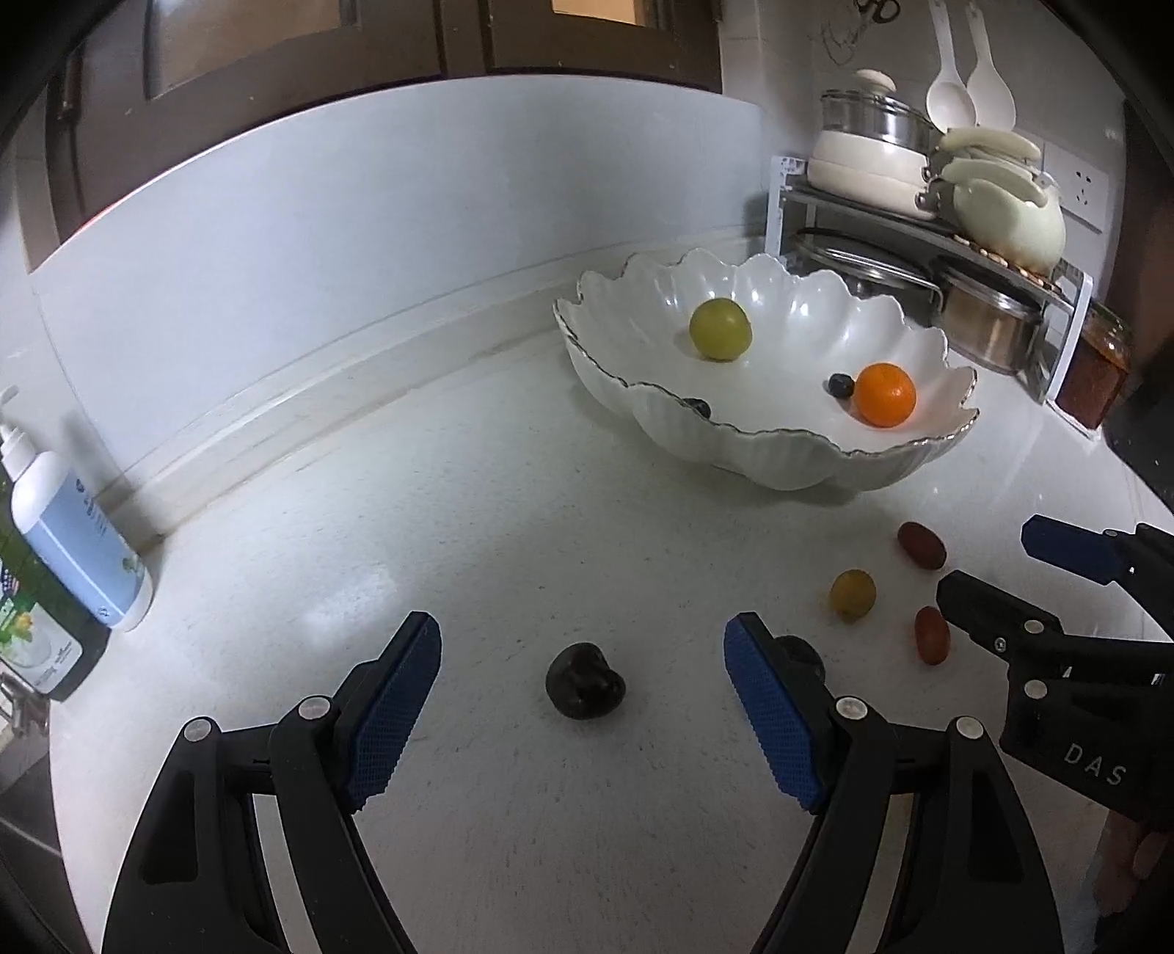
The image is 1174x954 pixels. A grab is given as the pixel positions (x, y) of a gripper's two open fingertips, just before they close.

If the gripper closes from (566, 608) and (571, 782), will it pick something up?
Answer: Yes

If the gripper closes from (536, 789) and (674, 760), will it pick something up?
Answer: No

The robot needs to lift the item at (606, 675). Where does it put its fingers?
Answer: [[523, 702], [650, 678]]

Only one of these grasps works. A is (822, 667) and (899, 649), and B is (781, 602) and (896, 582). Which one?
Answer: B

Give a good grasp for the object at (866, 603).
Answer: [[807, 605], [883, 598]]

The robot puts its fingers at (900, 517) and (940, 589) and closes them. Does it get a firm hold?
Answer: Yes

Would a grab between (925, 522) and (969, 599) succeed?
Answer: No

